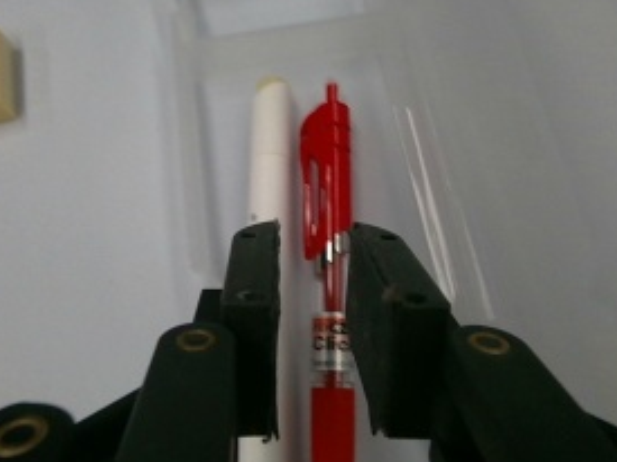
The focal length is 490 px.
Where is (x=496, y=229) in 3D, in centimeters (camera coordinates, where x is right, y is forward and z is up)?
(5.7, 15.6, 0.0)

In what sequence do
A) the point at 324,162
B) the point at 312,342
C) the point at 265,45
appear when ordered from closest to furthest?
1. the point at 312,342
2. the point at 324,162
3. the point at 265,45

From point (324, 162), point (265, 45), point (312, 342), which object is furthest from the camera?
point (265, 45)

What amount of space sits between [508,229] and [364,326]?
0.288 feet

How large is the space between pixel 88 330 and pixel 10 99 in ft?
0.290

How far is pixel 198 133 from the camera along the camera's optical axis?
0.165 meters

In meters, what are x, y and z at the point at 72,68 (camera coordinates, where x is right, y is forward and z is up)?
(-0.087, 0.172, 0.060)

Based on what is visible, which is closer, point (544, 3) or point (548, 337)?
point (548, 337)

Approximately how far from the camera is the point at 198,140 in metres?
0.164

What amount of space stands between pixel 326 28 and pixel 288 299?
106 mm

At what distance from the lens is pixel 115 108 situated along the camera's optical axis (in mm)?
167

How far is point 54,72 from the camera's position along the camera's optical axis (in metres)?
0.172

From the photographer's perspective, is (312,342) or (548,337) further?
(548,337)

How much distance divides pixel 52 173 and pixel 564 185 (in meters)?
0.168

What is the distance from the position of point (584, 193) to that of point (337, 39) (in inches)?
3.80

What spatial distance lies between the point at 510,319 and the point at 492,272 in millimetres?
14

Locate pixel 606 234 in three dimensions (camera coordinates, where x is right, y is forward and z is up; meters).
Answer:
(0.090, 0.156, -0.001)

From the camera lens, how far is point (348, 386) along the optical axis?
0.368 ft

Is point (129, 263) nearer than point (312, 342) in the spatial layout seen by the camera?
No

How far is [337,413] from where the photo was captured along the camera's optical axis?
0.358ft

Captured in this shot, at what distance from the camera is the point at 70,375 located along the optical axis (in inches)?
5.52

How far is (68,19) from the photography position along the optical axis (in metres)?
0.179

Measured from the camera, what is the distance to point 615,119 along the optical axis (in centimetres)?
16.8
